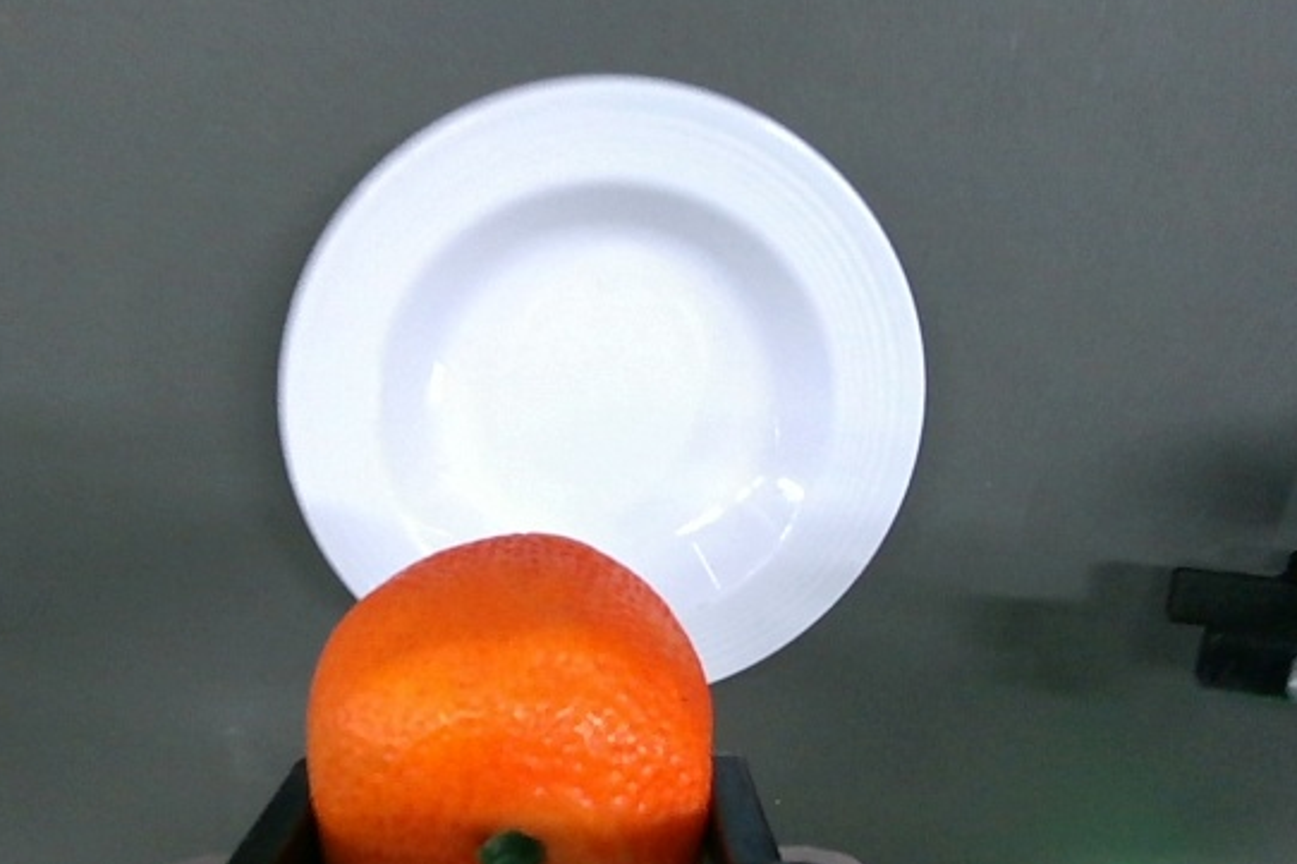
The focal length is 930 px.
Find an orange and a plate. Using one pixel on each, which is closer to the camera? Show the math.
Orange: at (513, 704), depth ≈ 12.3 cm
Plate: at (609, 317), depth ≈ 33.0 cm
Comparison: 12.3 < 33.0
Closer to the camera: orange
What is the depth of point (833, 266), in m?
0.31
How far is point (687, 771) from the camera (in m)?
0.13
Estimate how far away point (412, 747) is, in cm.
12.3
